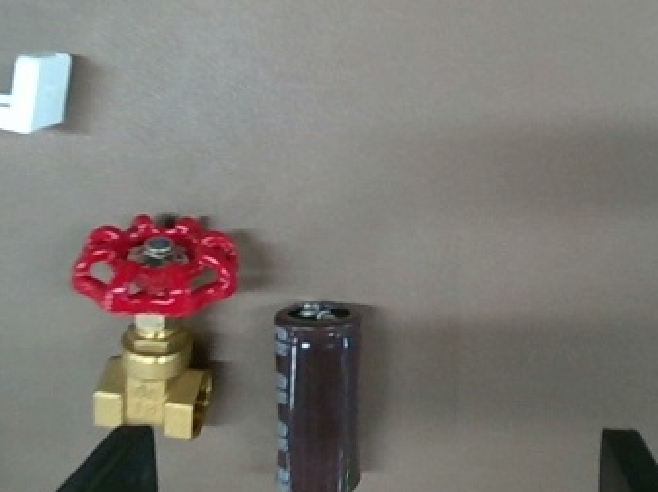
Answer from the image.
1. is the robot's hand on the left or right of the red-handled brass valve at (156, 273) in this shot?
right
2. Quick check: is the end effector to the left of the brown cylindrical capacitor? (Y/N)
N
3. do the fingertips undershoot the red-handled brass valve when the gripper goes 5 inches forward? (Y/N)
N
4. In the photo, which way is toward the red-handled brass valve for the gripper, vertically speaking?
up
